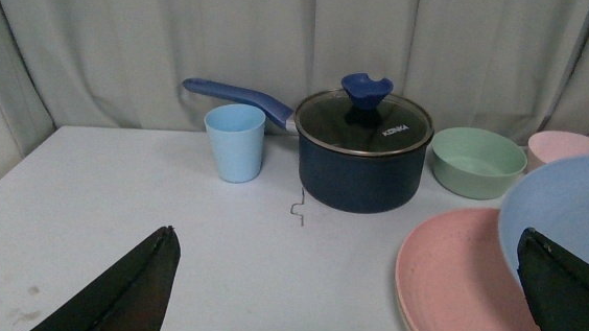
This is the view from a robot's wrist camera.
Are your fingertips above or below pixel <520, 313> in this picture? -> Above
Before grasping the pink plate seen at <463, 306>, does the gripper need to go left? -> No
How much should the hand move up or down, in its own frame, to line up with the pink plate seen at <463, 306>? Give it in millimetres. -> Down: 248 mm
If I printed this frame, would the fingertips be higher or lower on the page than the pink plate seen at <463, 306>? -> Higher
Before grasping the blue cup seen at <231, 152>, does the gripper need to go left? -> Yes
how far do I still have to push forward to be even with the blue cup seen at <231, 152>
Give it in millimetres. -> 365 mm
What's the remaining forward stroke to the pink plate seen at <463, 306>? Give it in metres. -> 0.174 m
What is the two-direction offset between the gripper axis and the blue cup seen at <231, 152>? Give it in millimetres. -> Left: 95 mm and down: 200 mm
